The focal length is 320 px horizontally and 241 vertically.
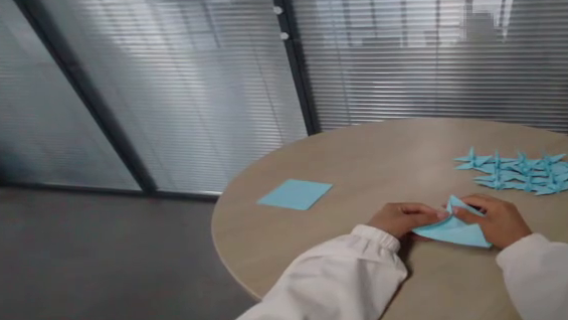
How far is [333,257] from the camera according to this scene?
35.5 cm

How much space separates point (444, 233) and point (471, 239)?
0.034 m

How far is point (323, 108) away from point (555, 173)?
114.3 cm

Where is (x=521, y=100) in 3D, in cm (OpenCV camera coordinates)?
(137.3, -48.5, 159.2)

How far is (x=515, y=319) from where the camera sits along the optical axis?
282mm

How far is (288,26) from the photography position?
125.1 centimetres

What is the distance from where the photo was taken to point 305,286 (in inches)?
13.16

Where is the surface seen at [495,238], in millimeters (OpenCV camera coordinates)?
(239, 127, 327)

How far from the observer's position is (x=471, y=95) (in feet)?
5.694

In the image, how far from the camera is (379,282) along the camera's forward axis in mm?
347

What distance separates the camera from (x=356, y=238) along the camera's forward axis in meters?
0.365

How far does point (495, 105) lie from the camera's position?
5.261 feet

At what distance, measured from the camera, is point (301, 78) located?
1358mm

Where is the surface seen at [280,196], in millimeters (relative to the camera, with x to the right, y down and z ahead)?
(-5, 86, 628)

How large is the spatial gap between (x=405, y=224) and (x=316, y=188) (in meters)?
0.272
